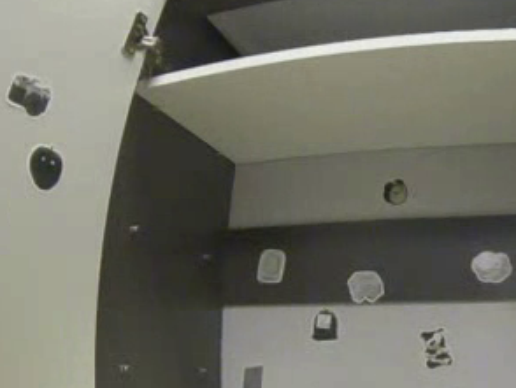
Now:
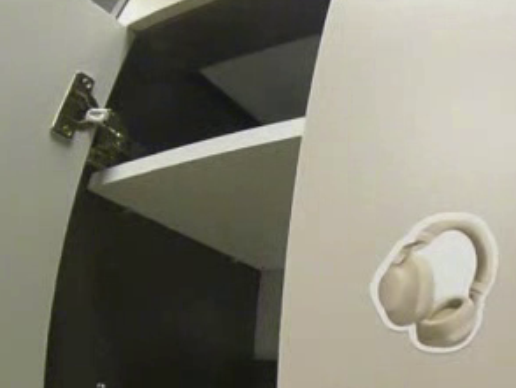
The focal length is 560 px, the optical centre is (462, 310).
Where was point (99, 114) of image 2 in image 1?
[150, 41]
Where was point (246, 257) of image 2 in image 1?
[227, 152]
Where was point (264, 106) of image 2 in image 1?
[248, 43]
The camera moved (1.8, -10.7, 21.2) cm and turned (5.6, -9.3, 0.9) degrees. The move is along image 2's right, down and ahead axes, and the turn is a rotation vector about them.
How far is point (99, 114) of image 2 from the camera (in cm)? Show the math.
In image 1: (150, 41)
Lens distortion: too large to triangulate
Depth by eye ≈ 34.4 cm
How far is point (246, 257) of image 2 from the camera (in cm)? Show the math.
In image 1: (227, 152)
Lens distortion: too large to triangulate
Depth by eye ≈ 55.2 cm
